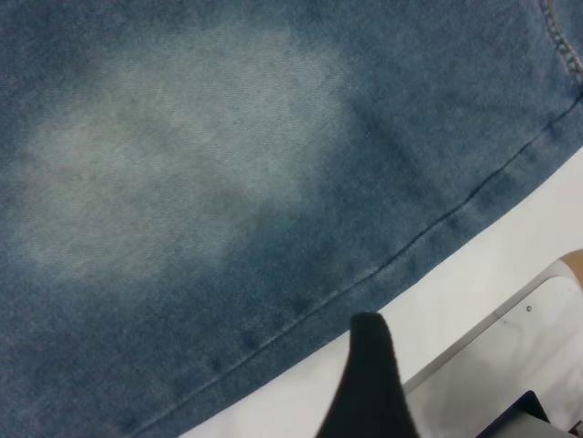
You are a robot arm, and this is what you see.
Looking at the spot at pixel (379, 367) and the spot at pixel (289, 391), what sits nearer the lens is the spot at pixel (379, 367).
The Euclidean distance from the spot at pixel (289, 391) to the spot at pixel (484, 216) measures 128 mm.
When the spot at pixel (202, 399) and the spot at pixel (484, 216) are compared by camera distance, the farther is the spot at pixel (484, 216).
